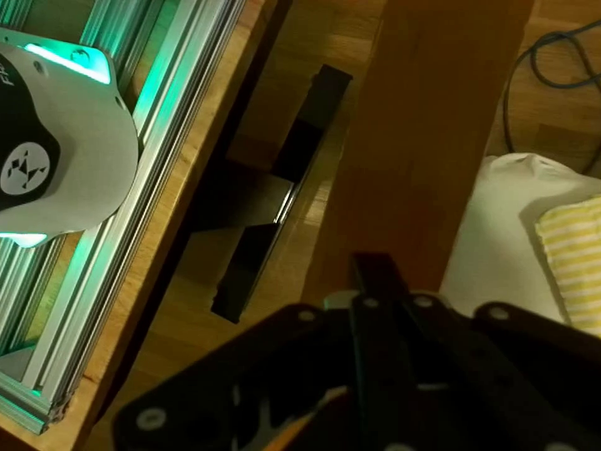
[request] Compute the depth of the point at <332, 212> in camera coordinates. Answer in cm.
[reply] Around 22.1 cm.
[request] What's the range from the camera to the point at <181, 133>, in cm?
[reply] Close to 43.7 cm.
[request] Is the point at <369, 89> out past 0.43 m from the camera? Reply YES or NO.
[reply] NO
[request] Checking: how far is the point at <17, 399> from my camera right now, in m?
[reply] About 0.431 m from the camera.
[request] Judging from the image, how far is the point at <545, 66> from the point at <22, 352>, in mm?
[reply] I get 1274 mm.
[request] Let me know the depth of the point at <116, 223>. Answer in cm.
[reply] Roughly 42.9 cm.
